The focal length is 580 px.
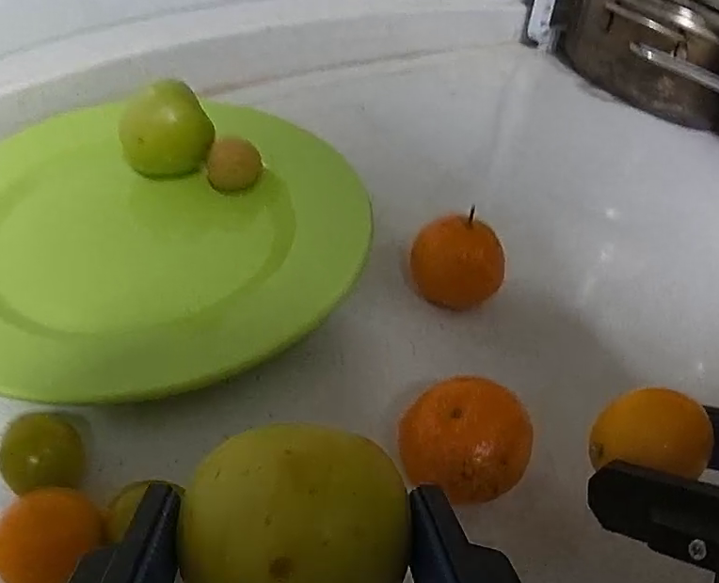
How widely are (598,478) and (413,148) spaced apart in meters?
0.263

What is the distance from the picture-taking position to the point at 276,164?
11.59 inches

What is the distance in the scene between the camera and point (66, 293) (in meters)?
0.219

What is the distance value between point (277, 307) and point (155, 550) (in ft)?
0.428

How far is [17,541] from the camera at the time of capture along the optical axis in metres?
0.123

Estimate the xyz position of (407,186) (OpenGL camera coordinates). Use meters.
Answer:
(0.027, 0.059, -0.321)

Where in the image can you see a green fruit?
[135, 497]

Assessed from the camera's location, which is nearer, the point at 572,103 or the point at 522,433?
the point at 522,433

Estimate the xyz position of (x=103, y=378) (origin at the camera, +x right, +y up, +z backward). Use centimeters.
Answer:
(-8.5, -2.8, -17.8)

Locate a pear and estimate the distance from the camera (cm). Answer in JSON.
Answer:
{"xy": [294, 543], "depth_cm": 9.2}

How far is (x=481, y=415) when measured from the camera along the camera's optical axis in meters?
0.169

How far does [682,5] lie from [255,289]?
1.582 ft

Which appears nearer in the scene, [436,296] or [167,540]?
[167,540]

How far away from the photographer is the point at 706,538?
9.9 cm

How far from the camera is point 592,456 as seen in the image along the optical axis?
14.6 centimetres

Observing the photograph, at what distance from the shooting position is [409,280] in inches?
10.34

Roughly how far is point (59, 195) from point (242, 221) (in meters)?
0.100

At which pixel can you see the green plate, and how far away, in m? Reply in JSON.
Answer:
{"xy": [74, 314], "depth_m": 0.211}

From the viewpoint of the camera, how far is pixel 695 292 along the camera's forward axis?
29.9 cm

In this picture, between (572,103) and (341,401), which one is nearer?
(341,401)
